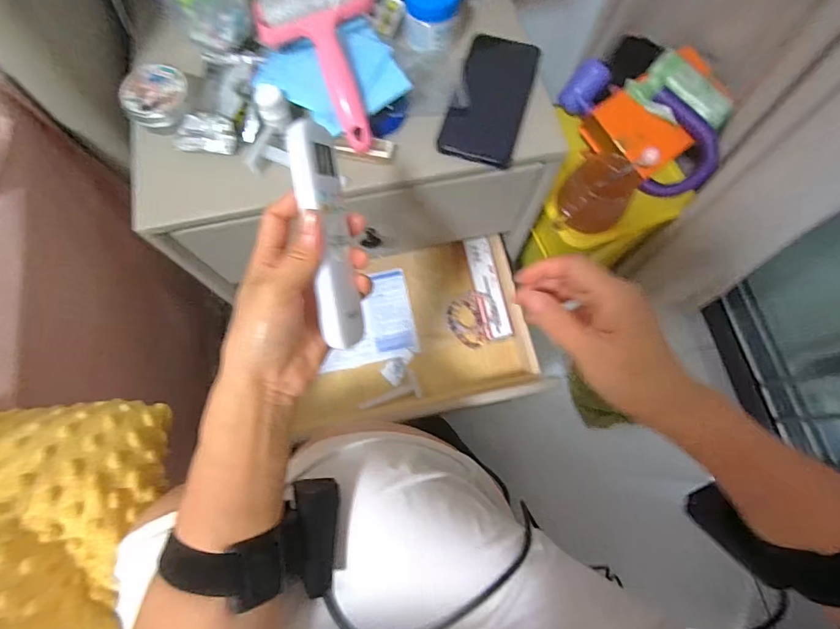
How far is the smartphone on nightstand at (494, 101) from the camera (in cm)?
44.1
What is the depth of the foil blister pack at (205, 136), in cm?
42.7
